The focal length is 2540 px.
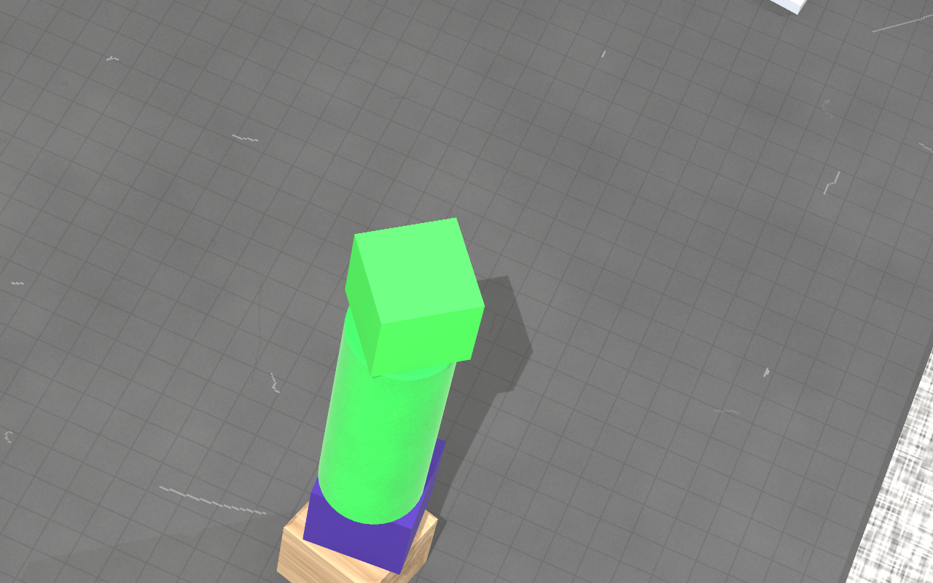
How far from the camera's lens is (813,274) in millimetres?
813

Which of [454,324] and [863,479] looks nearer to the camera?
[454,324]

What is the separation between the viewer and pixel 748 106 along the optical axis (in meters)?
0.845

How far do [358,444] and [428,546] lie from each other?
9.4 cm

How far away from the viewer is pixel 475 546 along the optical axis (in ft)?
2.450

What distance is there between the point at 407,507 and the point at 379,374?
7.7cm

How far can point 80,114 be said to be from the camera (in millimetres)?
808

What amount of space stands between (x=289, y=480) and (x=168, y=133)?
0.129m

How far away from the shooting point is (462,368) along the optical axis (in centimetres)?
77.8

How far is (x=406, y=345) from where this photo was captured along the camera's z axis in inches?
23.65

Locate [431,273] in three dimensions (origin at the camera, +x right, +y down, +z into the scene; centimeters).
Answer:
(-0.8, -0.4, 59.8)

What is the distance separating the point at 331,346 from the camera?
0.775 meters

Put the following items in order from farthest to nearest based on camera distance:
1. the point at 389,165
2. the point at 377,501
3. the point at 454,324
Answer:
the point at 389,165 → the point at 377,501 → the point at 454,324

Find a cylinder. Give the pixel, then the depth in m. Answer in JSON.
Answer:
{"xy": [379, 434], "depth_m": 0.636}

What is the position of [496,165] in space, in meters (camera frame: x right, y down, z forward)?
(0.010, -0.041, 0.819)

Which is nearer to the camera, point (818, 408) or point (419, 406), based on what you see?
point (419, 406)

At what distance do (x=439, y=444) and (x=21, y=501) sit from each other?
0.130 m

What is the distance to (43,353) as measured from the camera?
0.761 meters
